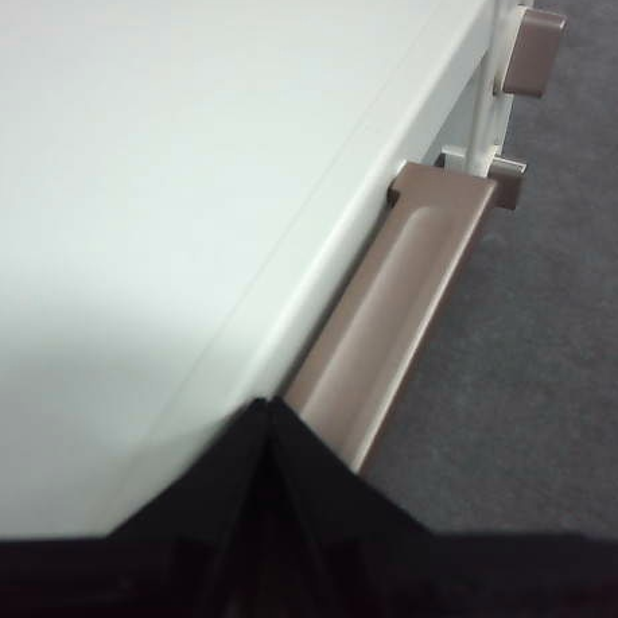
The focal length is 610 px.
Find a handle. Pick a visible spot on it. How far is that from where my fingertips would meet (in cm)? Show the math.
Where the fingertips would meet: at (272, 442), depth ≈ 12.3 cm
Handle: at (392, 309), depth ≈ 15.3 cm
Ahead = object depth − fingertip depth = 15.3 − 12.3 = 3.0 cm
Right of the fingertips ≈ 3.0 cm
Down from the fingertips ≈ -2.6 cm
Total distance = √(ahead² + right² + down²) = √(3.0² + 3.0² + (-2.6)²) = 5.0 cm
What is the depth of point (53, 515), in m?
0.125
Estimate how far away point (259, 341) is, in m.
0.140
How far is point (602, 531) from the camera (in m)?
0.293
